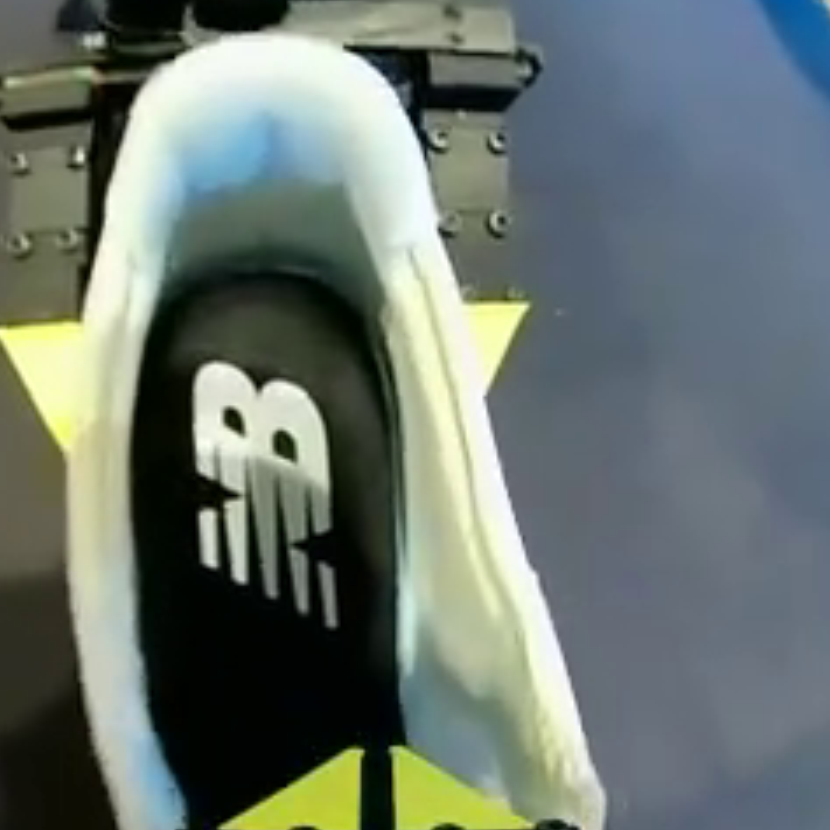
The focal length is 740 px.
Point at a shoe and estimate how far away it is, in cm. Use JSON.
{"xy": [302, 583], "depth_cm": 15.8}
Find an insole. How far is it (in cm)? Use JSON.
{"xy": [264, 418], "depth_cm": 16.0}
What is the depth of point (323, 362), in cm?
16.2
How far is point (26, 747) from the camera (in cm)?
17.1
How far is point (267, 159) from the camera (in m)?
0.108
